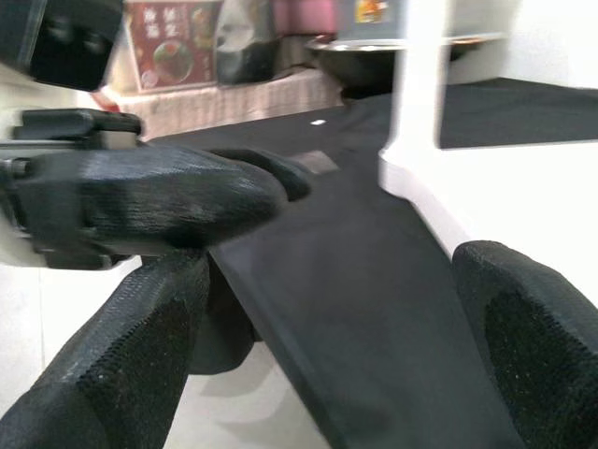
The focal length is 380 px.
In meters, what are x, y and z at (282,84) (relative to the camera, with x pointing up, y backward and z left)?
(0.257, -0.719, 0.032)

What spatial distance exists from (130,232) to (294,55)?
2.542ft

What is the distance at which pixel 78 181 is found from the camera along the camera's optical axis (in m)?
0.093

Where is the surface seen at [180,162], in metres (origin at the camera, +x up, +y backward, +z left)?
(0.013, -0.088, 0.028)

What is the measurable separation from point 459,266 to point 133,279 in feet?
0.267

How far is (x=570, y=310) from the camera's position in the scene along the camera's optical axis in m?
0.065

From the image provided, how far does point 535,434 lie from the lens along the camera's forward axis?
0.070m

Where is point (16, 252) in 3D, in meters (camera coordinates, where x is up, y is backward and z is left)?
(-0.011, -0.127, 0.096)

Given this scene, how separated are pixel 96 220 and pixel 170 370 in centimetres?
4.8

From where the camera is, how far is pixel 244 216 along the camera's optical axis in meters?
0.092

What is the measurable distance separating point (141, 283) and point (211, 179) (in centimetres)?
2.8

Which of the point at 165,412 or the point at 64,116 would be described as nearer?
the point at 165,412

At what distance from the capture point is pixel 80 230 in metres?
0.102

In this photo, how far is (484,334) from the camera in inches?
3.41

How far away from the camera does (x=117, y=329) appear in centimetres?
6.4

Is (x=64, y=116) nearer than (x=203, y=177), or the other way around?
(x=203, y=177)

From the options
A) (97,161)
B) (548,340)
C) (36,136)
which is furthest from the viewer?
(36,136)

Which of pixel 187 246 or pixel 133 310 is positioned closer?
pixel 133 310

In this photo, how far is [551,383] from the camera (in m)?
0.065

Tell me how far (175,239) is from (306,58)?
2.521 feet

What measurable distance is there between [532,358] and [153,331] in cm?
6.9

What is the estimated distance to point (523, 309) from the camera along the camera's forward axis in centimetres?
7.0

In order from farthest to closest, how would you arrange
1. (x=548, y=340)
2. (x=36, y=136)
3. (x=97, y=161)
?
(x=36, y=136)
(x=97, y=161)
(x=548, y=340)
